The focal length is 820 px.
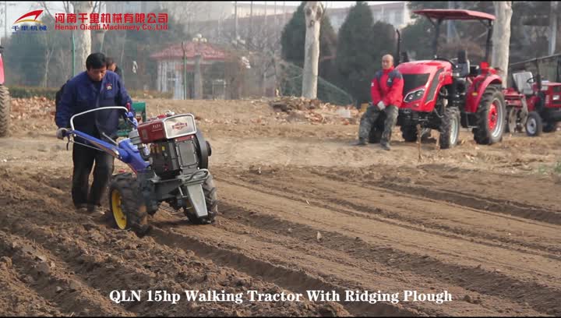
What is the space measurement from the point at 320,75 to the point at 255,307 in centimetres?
3384

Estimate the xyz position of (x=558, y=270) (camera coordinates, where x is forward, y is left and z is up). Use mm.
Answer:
(6926, -2339, -935)

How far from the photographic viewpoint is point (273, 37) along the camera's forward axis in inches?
1885

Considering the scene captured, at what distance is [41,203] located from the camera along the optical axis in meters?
9.75

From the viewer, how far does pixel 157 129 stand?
8.20m

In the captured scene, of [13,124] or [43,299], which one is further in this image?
[13,124]

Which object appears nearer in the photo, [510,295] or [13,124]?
[510,295]

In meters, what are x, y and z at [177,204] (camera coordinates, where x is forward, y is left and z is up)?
(8.47, 1.06, -0.47)

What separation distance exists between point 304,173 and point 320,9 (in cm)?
1462

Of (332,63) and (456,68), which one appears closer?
(456,68)

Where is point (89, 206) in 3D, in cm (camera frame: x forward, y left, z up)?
(939, 218, -54)

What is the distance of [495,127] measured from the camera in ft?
55.0

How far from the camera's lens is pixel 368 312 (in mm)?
5605

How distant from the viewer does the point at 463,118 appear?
16156 millimetres

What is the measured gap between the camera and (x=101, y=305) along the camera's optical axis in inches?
233

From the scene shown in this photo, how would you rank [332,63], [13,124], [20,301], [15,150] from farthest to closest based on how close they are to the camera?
1. [332,63]
2. [13,124]
3. [15,150]
4. [20,301]

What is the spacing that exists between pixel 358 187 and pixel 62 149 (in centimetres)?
563

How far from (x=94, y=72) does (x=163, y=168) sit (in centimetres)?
151

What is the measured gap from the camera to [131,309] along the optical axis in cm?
587

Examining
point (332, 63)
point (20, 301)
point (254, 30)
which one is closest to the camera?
point (20, 301)

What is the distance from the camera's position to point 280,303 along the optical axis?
5.70 metres

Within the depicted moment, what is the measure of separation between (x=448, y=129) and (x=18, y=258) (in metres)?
9.31

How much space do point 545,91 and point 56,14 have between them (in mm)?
13769
